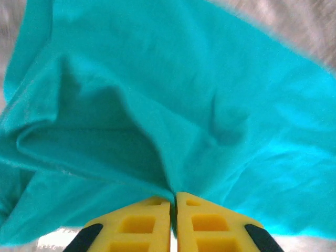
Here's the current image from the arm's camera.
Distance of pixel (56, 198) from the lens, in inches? Pixel (56, 198) sits about 5.2 inches away.
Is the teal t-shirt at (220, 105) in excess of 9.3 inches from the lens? No
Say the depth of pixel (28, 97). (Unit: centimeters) Somewhere near 12.2 centimeters.
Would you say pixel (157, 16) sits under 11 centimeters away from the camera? No
